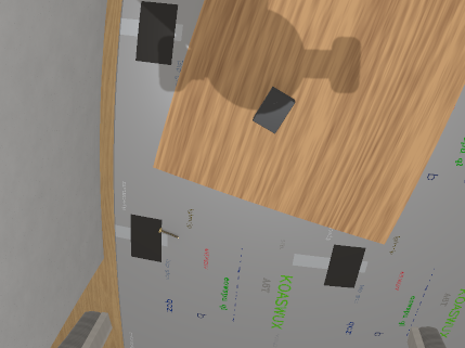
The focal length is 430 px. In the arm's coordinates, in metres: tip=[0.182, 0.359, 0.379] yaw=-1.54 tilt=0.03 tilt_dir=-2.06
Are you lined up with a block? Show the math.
Block: at (273, 110)
Going straight down, the gripper lands at: (275, 100)
Error right in the image ≈ -0.002 m
Error up in the image ≈ -0.010 m
Image right, in the arm's axes = (cos(yaw), sin(yaw)) = (cos(-1.54), sin(-1.54)) = (0.031, -1.000)
Image up, in the arm's axes = (-sin(yaw), cos(yaw)) = (1.000, 0.031)
Move = error right × image right + error up × image up = -0.002 × (0.031, -1.000) + (-0.010) × (1.000, 0.031) = (-0.010, 0.002) m
New position = tip + move = (0.182, 0.359) + (-0.010, 0.002) = (0.172, 0.361) m
Distance to move = √((-0.010)² + 0.002²) = 0.010 m
Lined up (within 0.02 m)? 0.010 < 0.02, so yes
